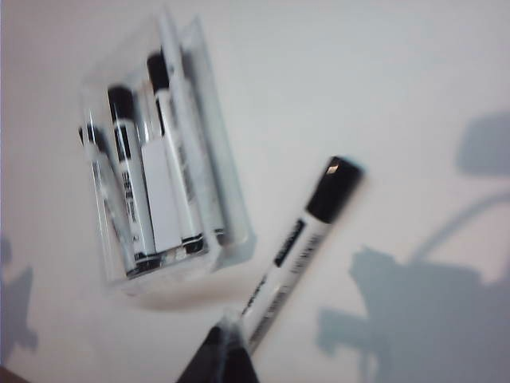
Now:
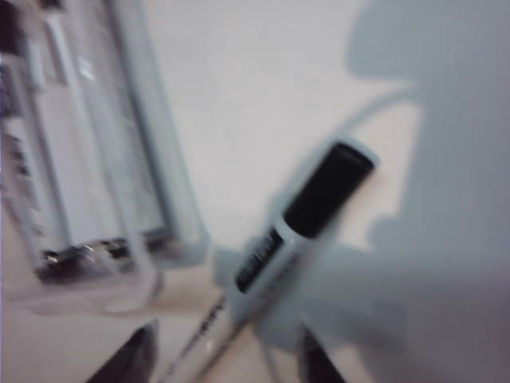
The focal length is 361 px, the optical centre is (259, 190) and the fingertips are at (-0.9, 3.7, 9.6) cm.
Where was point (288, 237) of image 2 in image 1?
[309, 221]
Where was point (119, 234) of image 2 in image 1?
[194, 232]
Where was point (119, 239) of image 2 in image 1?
[195, 236]
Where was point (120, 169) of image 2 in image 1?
[200, 179]
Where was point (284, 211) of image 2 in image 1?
[306, 206]
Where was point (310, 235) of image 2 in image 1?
[323, 220]
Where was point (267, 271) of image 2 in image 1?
[295, 248]
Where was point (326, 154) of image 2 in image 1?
[330, 163]
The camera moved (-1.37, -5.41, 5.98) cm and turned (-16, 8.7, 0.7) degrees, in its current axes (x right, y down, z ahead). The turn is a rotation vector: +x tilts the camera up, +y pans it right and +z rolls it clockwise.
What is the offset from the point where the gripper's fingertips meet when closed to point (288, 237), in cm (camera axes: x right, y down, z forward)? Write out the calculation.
In image 1: (309, 221)
Lens distortion: small
Corrected for the turn = (309, 221) rotated by (16, -8.7, -0.7) degrees = (254, 119)
Disparity in y = 119 − 237 = -118 px
Pixels from centre = 119 − 190 = -71 px
Depth = (focal length × move down − pixels from centre × move ahead) ÷ disparity = (361 × (-5.41) − (-71) × 5.98) ÷ (-118) = (-1953.01 − (-424.58)) ÷ (-118) = -1528.43 ÷ (-118) = 13.0 cm
Right of the camera = (x − centre x) × depth ÷ focal length = (288 − 259) × 13.0 ÷ 361 = 1.0 cm
Down from the camera = (y − centre y) × depth ÷ focal length = (237 − 190) × 13.0 ÷ 361 = 1.7 cm
Offset = (right, down, depth) − fingertips = (1.0, 1.7, 13.0) − (-0.9, 3.7, 9.6) = (1.9, -2.0, 3.4) cm
Between the fingers? no
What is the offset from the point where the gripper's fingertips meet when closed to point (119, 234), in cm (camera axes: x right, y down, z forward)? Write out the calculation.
In image 1: (194, 232)
Lens distortion: small
Corrected for the turn = (194, 232) rotated by (16, -8.7, -0.7) degrees = (134, 131)
Disparity in y = 131 − 234 = -103 px
Pixels from centre = 131 − 190 = -59 px
Depth = (focal length × move down − pixels from centre × move ahead) ÷ disparity = (361 × (-5.41) − (-59) × 5.98) ÷ (-103) = (-1953.01 − (-352.82)) ÷ (-103) = -1600.19 ÷ (-103) = 15.5 cm
Right of the camera = (x − centre x) × depth ÷ focal length = (119 − 259) × 15.5 ÷ 361 = -6.0 cm
Down from the camera = (y − centre y) × depth ÷ focal length = (234 − 190) × 15.5 ÷ 361 = 1.9 cm
Offset = (right, down, depth) − fingertips = (-6.0, 1.9, 15.5) − (-0.9, 3.7, 9.6) = (-5.1, -1.8, 5.9) cm
Between the fingers? no
